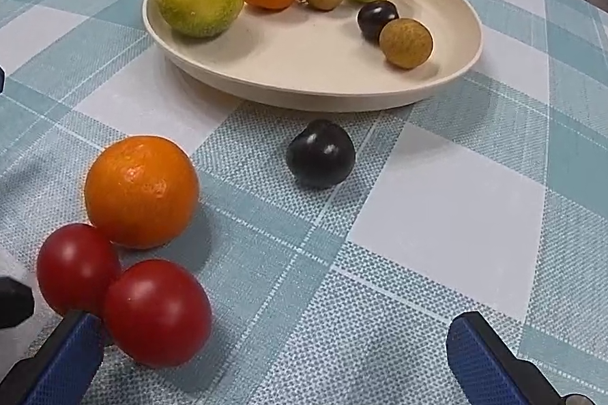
Question: Check whether the width of the plum near (319, 153) is under 6 cm.
Answer: yes

Question: Which sits further from the lens, the plum near (319, 153) or the orange near (142, 191)?
Answer: the plum

